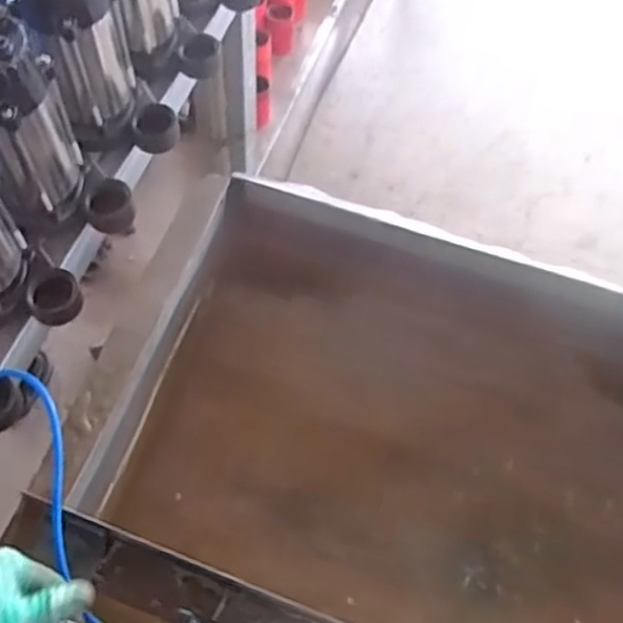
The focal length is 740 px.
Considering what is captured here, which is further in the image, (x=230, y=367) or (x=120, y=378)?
(x=230, y=367)

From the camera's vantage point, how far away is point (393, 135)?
6.401ft

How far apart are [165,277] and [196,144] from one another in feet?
2.11

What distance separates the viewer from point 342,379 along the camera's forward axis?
885 mm

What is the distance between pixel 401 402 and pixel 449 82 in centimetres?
148.1

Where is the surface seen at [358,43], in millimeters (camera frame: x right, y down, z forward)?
(127, -749, 2054)

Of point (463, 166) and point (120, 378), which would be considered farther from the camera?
point (463, 166)

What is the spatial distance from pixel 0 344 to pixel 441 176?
4.472 ft

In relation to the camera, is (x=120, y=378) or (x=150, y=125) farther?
(x=150, y=125)

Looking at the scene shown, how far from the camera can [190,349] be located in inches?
34.78

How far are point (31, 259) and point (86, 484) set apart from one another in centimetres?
24.2

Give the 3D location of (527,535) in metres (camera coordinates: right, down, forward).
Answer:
(0.248, 0.261, 0.903)

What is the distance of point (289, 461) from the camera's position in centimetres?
87.2

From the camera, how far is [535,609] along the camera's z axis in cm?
76.6

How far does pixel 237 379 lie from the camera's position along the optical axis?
88.3 centimetres

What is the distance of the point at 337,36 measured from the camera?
2039mm

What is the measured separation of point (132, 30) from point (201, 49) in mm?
90

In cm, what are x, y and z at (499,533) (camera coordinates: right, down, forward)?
(21.7, 26.0, 90.3)

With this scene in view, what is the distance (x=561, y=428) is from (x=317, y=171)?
111.5 centimetres

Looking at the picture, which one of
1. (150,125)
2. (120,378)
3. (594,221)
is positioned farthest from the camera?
(594,221)

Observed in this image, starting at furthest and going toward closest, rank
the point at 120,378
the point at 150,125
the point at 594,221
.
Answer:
1. the point at 594,221
2. the point at 150,125
3. the point at 120,378

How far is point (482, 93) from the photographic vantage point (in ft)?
6.84

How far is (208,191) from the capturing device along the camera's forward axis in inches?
33.55
